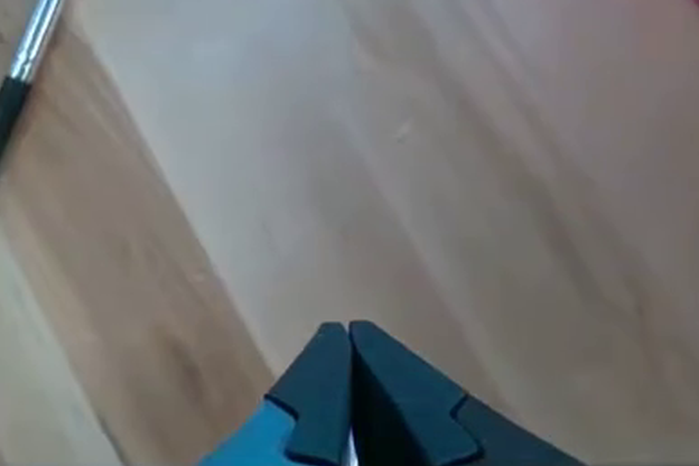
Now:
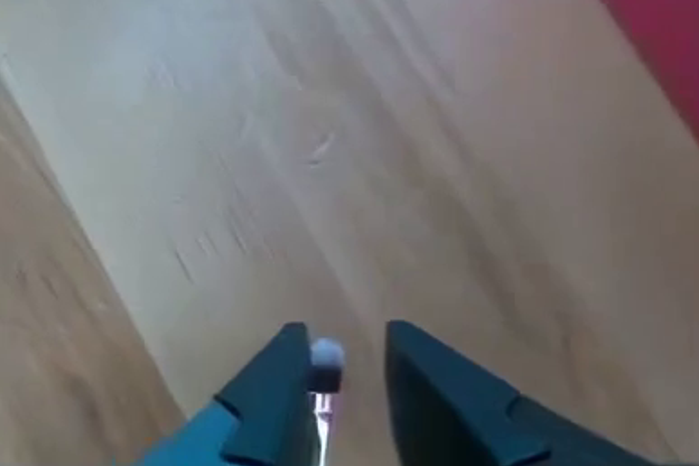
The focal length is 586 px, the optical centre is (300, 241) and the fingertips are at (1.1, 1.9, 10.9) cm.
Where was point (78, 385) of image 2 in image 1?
[180, 348]
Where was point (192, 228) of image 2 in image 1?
[282, 207]
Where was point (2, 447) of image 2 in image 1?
[113, 408]
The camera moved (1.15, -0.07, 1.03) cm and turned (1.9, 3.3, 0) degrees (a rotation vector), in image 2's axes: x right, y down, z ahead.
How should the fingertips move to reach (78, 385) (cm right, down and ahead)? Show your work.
Match in image 1: (180, 348)
Lens distortion: small
Without the rotation = (180, 348) rotated by (-1.9, -3.3, 0) degrees = (143, 370)
Parallax in x = 143 − 78 = 65 px
Pixels from centre = 143 − 300 = -157 px
Depth = (focal length × move right − pixels from centre × move ahead) ÷ parallax = (586 × 1.15 − (-157) × 1.03) ÷ 65 = (673.9 − (-161.71)) ÷ 65 = 835.61 ÷ 65 = 12.9 cm
Right of the camera = (x − centre x) × depth ÷ focal length = (78 − 300) × 12.9 ÷ 586 = -4.9 cm
Down from the camera = (y − centre y) × depth ÷ focal length = (385 − 241) × 12.9 ÷ 586 = 3.2 cm
Offset = (right, down, depth) − fingertips = (-4.9, 3.2, 12.9) − (1.1, 1.9, 10.9) = (-6.0, 1.3, 2.0) cm
Is that point where the fingertips would close? no
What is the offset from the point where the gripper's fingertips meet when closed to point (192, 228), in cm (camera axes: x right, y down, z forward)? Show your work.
Match in image 1: (282, 207)
Lens distortion: small
Without the rotation = (282, 207) rotated by (-1.9, -3.3, 0) degrees = (248, 226)
Parallax in x = 248 − 192 = 56 px
Pixels from centre = 248 − 300 = -52 px
Depth = (focal length × move right − pixels from centre × move ahead) ÷ parallax = (586 × 1.15 − (-52) × 1.03) ÷ 56 = (673.9 − (-53.56)) ÷ 56 = 727.46 ÷ 56 = 13.0 cm
Right of the camera = (x − centre x) × depth ÷ focal length = (192 − 300) × 13.0 ÷ 586 = -2.4 cm
Down from the camera = (y − centre y) × depth ÷ focal length = (228 − 241) × 13.0 ÷ 586 = -0.3 cm
Offset = (right, down, depth) − fingertips = (-2.4, -0.3, 13.0) − (1.1, 1.9, 10.9) = (-3.5, -2.2, 2.1) cm
Is that point where the fingertips would close? no
